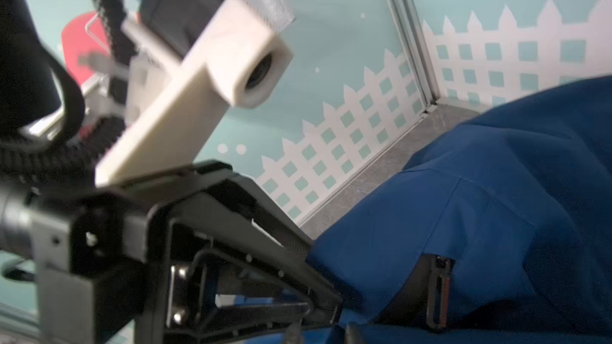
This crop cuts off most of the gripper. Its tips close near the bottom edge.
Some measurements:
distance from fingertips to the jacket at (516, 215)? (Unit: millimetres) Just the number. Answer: 105
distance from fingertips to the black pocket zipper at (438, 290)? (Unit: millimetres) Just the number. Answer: 63
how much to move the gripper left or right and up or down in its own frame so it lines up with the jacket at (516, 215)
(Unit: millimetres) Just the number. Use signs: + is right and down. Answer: 92, -27
